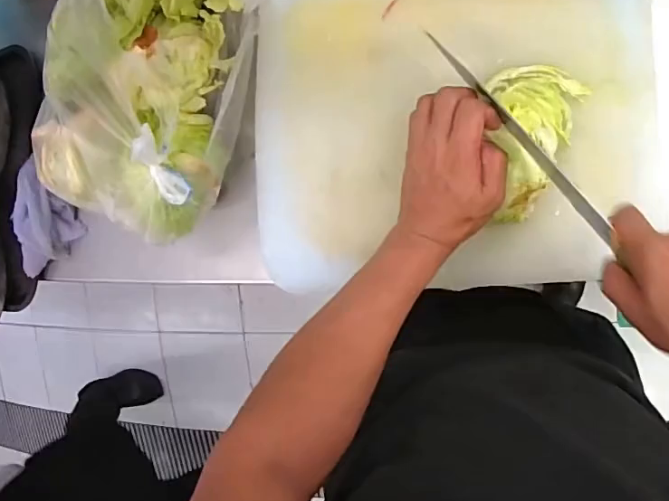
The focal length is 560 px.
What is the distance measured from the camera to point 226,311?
1608mm

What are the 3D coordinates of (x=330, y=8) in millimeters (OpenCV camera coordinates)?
(-17, -237, 525)

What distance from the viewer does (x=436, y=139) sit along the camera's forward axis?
435mm

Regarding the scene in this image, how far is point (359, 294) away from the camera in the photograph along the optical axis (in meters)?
0.435

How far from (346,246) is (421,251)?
0.112 m

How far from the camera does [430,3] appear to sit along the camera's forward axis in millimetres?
499

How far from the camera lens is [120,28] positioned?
506 mm

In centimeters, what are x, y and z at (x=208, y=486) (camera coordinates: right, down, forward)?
(-9.0, 14.4, 32.8)

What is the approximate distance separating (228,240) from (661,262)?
1.605 ft

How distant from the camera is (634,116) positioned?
0.452 m

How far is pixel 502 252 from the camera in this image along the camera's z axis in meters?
0.517

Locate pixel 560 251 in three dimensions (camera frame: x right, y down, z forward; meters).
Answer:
(0.221, 0.002, 0.518)

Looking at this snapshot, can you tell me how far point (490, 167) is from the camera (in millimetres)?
430

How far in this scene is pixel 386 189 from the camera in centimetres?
52.4
